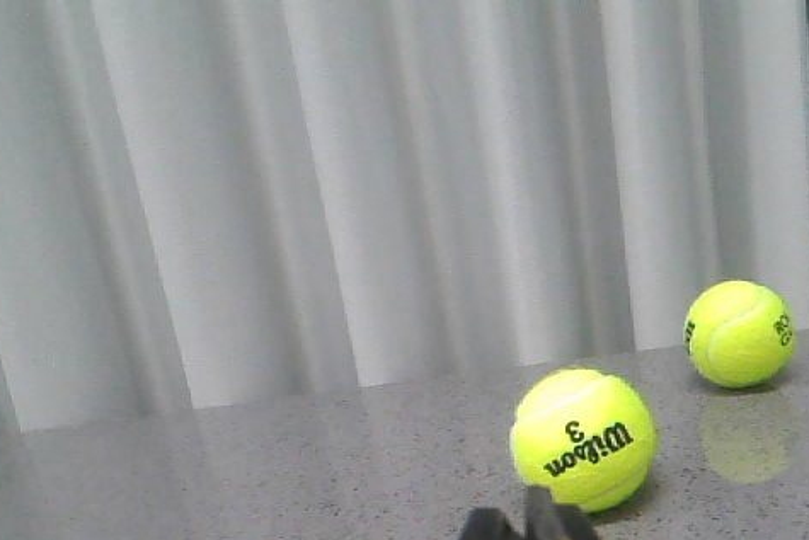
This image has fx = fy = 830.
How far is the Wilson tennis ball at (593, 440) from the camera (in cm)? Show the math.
Actual size ≈ 6.5 cm
Opposite edges: (517, 412), (651, 462)
Size in the image = √((651 − 517)² + (462 − 412)²) = 143 px
Depth = focal length × actual size / size in the image = 830 × 6.5 / 143 = 37.7 cm
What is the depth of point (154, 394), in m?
0.713
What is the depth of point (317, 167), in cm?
63.8
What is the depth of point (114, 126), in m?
0.639
